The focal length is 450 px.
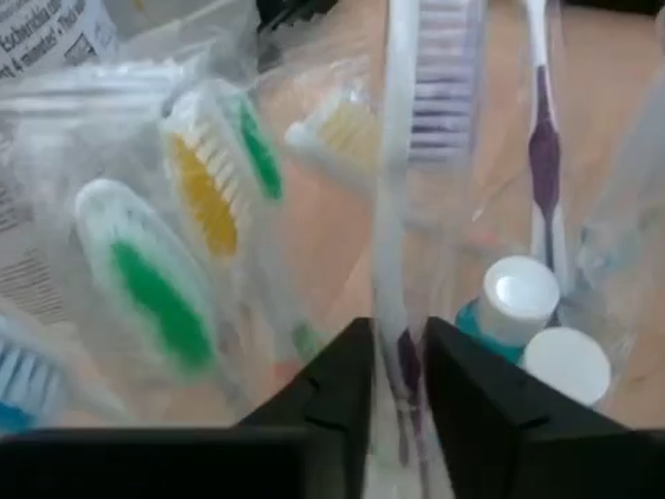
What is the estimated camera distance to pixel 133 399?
235 mm

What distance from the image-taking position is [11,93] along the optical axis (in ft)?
0.372

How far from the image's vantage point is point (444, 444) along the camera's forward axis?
0.086m

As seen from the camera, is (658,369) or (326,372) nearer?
(326,372)

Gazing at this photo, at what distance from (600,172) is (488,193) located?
0.236ft

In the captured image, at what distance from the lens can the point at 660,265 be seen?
0.760ft

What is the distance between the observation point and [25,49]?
11.3cm

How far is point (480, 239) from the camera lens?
25.7cm

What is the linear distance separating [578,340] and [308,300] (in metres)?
0.155

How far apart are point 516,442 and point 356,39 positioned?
395mm

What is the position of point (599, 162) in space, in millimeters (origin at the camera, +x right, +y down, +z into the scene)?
(170, -55, 277)

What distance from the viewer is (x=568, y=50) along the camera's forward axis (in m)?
0.345

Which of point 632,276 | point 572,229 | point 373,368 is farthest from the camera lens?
point 572,229

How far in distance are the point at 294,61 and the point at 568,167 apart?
0.238 meters

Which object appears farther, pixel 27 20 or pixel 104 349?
pixel 104 349

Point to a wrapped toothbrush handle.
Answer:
(394, 277)

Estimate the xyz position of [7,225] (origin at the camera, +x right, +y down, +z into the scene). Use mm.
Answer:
(-93, -7, 132)

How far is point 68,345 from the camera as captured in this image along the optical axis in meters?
0.187
